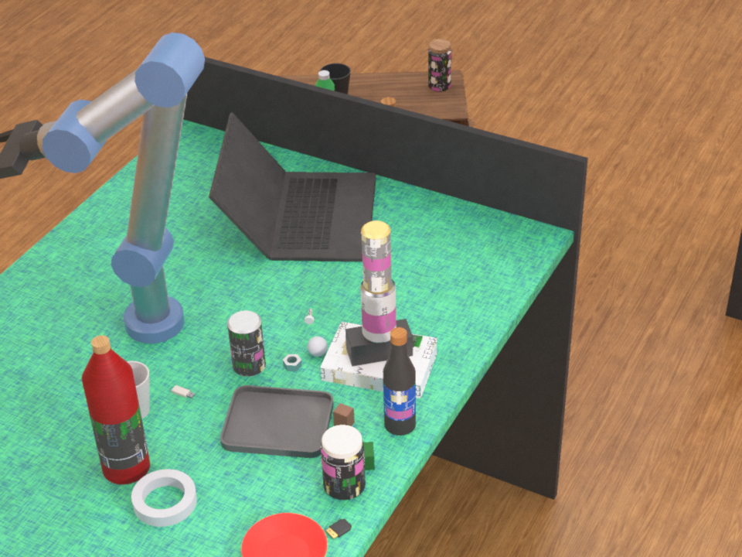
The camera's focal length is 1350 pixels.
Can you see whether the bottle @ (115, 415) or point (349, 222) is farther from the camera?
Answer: point (349, 222)
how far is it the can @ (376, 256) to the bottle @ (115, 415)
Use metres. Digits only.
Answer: 0.54
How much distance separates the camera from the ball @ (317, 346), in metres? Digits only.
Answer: 2.67
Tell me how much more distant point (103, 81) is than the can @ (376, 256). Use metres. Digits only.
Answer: 2.78
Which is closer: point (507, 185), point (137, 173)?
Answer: point (137, 173)
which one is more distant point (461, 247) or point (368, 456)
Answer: point (461, 247)
